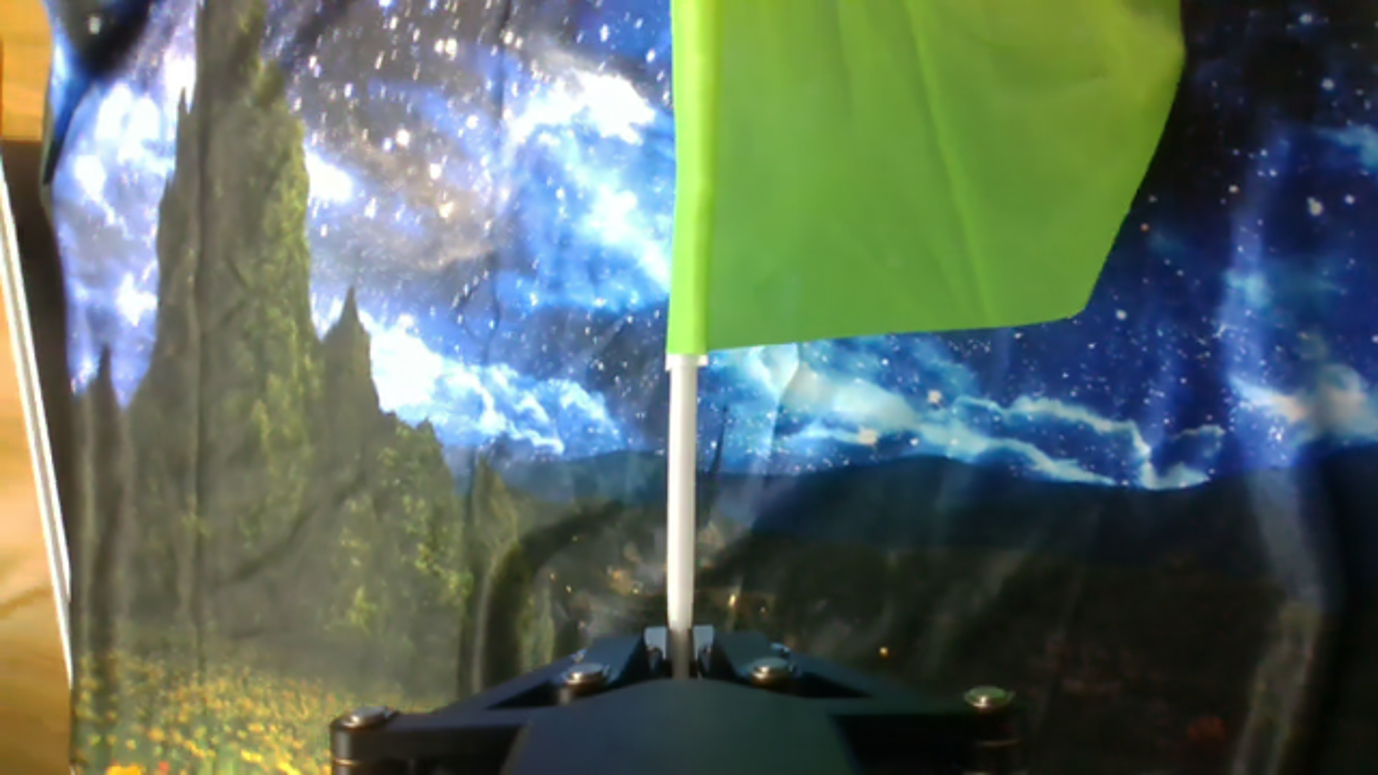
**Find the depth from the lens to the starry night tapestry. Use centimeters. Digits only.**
67.6

